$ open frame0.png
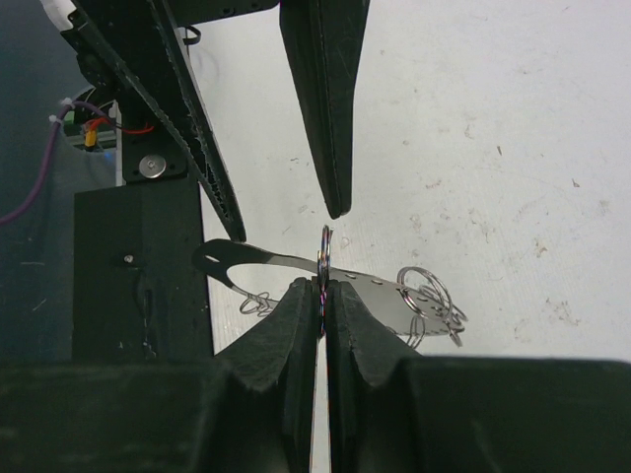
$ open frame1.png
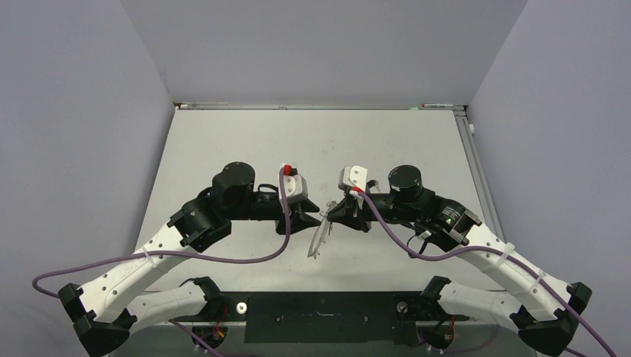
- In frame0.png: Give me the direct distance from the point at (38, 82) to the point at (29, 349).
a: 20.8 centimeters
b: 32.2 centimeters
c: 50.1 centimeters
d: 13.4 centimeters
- b
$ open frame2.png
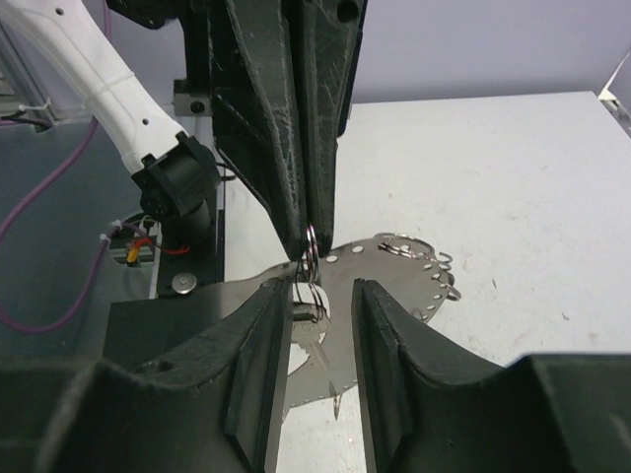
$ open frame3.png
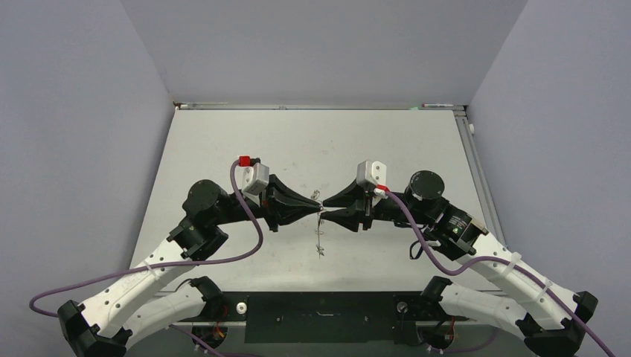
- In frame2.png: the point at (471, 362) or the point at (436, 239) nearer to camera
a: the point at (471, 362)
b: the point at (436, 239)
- a
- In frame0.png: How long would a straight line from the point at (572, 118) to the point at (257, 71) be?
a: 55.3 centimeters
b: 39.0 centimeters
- b
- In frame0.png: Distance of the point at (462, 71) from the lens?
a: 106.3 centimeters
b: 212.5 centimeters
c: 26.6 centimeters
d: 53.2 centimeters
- d
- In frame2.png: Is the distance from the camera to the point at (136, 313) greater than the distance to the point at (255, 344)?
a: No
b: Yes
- b
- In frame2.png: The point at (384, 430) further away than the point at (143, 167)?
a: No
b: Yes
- a
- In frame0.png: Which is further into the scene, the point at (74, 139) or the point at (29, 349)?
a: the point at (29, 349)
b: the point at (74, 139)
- b
